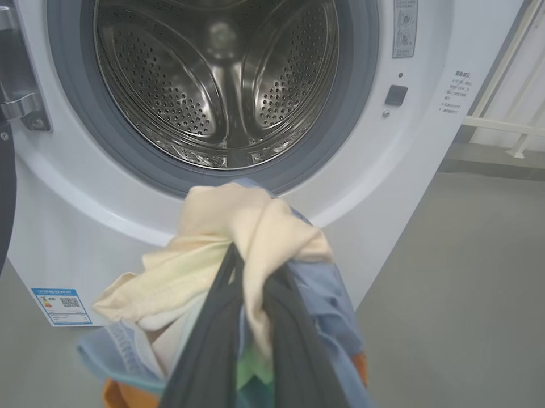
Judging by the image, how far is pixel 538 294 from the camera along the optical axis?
733mm

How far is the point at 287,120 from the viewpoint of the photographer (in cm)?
35.9

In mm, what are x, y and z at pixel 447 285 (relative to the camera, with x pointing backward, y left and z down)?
(-717, -438, 205)

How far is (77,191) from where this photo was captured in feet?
1.068

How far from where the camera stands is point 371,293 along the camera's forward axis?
2.173 feet

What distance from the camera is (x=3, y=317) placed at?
0.483 metres

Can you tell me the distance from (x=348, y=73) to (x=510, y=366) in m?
0.665

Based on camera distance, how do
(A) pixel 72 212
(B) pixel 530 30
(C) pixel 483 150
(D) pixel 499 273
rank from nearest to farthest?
1. (A) pixel 72 212
2. (D) pixel 499 273
3. (B) pixel 530 30
4. (C) pixel 483 150

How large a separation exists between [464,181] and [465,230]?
397mm

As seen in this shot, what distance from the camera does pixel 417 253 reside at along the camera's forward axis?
0.799m

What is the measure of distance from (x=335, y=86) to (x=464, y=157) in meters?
1.258

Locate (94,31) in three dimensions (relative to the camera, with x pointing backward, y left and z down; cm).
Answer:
(-24.5, 16.6, -16.1)

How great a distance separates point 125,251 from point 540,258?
1.126 meters

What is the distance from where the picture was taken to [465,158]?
1287 millimetres

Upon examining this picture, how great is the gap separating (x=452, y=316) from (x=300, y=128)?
1.919ft

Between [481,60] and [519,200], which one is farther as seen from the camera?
[519,200]

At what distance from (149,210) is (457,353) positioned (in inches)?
25.38

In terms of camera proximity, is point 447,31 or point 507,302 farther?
point 507,302

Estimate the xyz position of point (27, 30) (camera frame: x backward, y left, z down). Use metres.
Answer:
(-0.217, 0.208, -0.148)

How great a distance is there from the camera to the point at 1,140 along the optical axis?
22.5cm

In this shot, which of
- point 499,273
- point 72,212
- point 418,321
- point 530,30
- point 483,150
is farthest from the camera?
point 483,150

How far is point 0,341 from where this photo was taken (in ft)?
1.482
